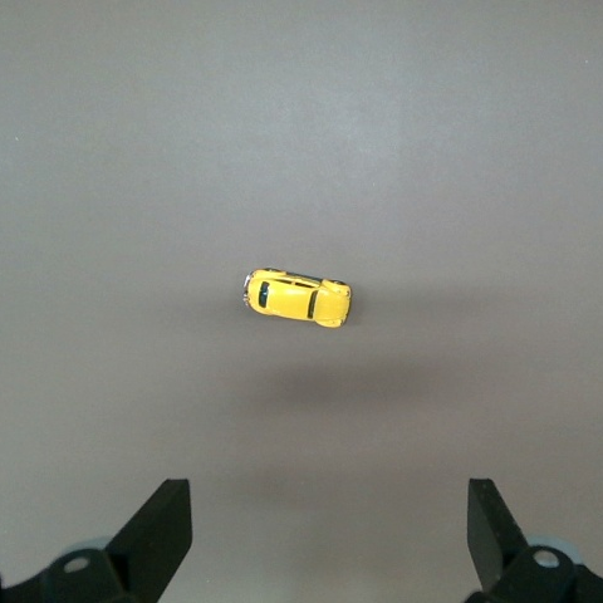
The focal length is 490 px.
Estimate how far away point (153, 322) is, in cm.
52.6
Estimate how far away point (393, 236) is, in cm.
51.4
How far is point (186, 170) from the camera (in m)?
0.49
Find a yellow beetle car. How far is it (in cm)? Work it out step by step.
Position in the image: (283, 294)
Edges: (244, 287), (350, 307)
Size in pixels = √((350 − 244)² + (307 − 287)²) = 108 px
Physical size ≈ 11.1 cm
Distance from the camera = focal length × physical size / size in pixels = 490 × 11.1 / 108 = 50.4 cm
